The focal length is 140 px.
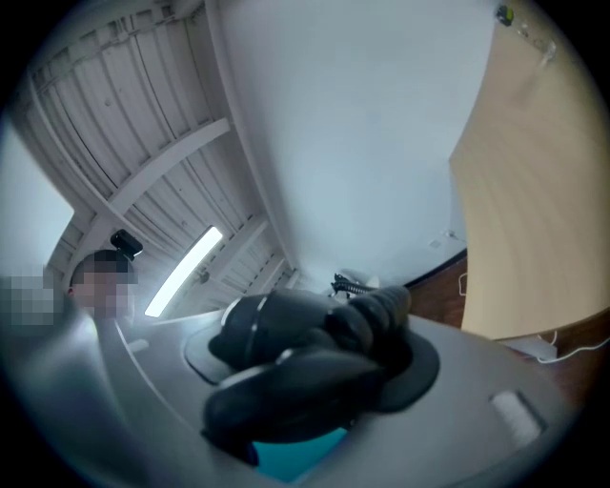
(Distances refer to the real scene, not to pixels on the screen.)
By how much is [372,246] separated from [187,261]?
188.4cm

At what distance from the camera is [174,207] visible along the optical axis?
119.7 centimetres

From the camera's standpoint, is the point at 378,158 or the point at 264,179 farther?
the point at 264,179

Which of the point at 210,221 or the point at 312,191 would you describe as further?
the point at 210,221

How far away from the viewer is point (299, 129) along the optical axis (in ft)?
3.058

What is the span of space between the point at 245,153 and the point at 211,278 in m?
1.578

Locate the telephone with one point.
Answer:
[277,334]

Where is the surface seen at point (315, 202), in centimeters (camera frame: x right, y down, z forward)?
(10.1, -40.3, 151.2)

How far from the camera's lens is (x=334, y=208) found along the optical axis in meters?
1.427

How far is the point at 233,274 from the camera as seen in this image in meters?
2.554

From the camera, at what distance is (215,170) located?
4.691ft

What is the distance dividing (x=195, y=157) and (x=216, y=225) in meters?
0.921

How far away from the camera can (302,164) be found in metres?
1.197

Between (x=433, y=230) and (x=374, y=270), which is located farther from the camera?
(x=374, y=270)

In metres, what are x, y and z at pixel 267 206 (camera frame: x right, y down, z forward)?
(-0.563, -0.488, 2.007)

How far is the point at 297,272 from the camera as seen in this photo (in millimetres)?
4213

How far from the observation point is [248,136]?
1211 mm

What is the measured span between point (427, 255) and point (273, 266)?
10.175 ft
